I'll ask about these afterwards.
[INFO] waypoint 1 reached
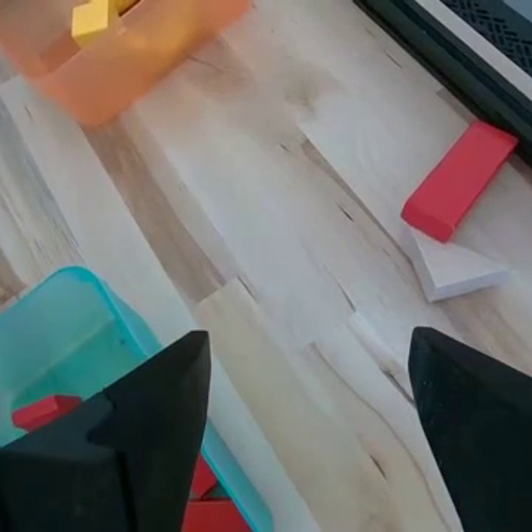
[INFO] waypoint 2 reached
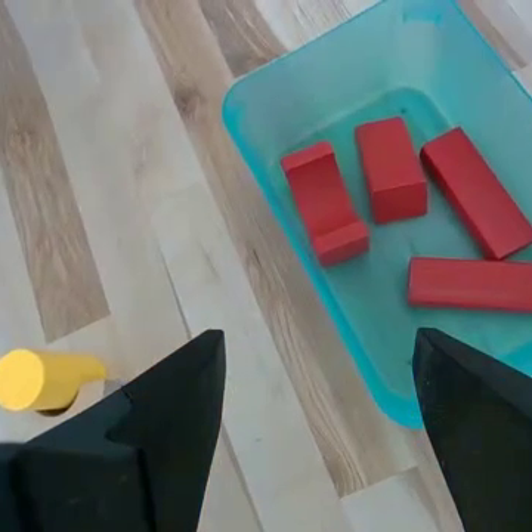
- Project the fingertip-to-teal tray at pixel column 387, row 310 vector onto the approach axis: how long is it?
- That'd be 14.4 cm.
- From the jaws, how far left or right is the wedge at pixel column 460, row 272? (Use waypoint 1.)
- Roughly 9.1 cm right.
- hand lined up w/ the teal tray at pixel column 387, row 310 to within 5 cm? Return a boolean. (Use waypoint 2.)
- false
